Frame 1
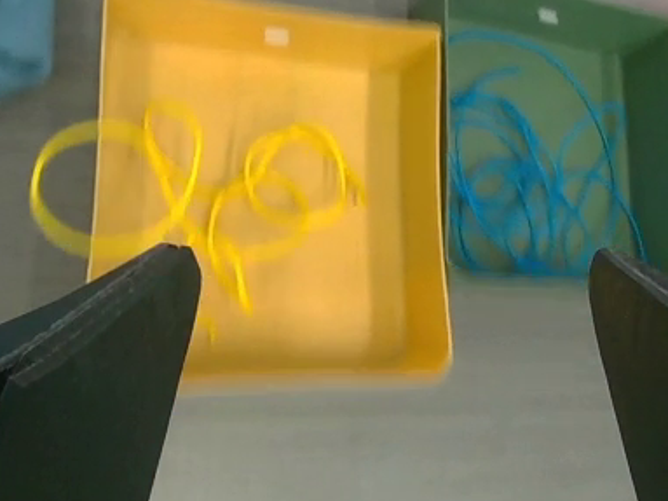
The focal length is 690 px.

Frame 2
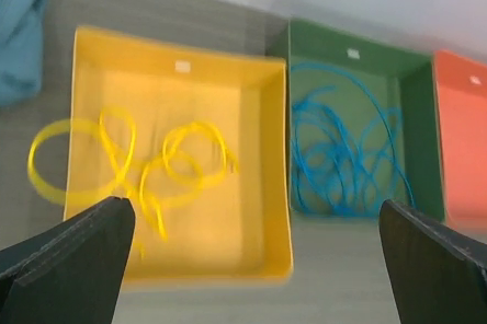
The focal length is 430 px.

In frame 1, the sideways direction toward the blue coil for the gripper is right.
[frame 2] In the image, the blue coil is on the right.
